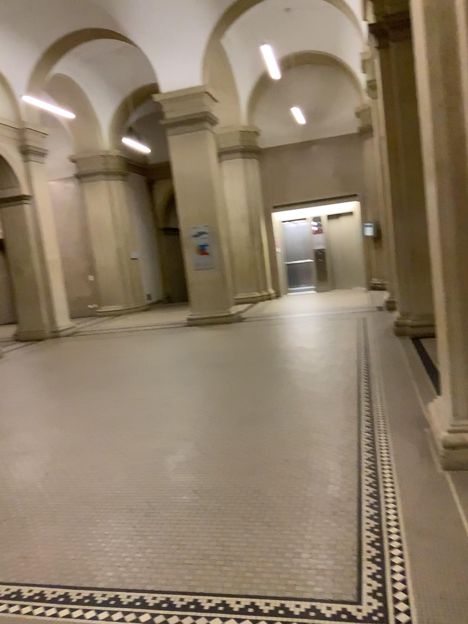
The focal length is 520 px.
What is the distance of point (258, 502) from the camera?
2.97 meters

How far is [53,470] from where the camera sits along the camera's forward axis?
12.3 ft

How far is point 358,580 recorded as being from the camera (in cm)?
220

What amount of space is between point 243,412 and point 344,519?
2.02 meters

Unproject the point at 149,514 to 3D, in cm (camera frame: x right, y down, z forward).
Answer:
(-48, 120, 297)

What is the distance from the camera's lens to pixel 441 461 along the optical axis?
3.23 metres

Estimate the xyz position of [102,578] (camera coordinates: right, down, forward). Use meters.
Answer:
(-0.61, 1.27, 2.41)

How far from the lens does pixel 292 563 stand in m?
2.37

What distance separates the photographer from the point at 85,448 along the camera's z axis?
4117 mm

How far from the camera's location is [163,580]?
2.34 m

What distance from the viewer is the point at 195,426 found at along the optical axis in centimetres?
439

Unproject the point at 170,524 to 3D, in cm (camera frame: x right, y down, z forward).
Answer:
(-34, 120, 283)

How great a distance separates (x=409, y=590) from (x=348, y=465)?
120cm

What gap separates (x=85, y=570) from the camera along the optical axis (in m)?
2.49

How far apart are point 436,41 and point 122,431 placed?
3.66 meters
